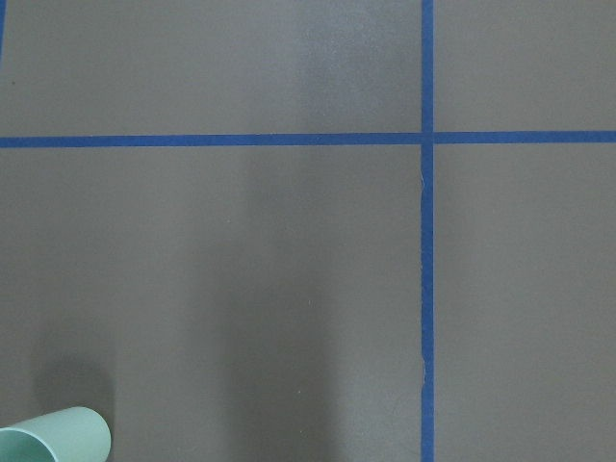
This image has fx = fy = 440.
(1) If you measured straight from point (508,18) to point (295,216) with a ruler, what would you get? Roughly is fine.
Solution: 25 centimeters
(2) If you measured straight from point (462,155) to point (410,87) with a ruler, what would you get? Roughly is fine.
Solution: 7 centimeters
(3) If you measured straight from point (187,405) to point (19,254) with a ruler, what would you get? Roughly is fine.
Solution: 21 centimeters
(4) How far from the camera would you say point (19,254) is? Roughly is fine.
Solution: 40 centimeters
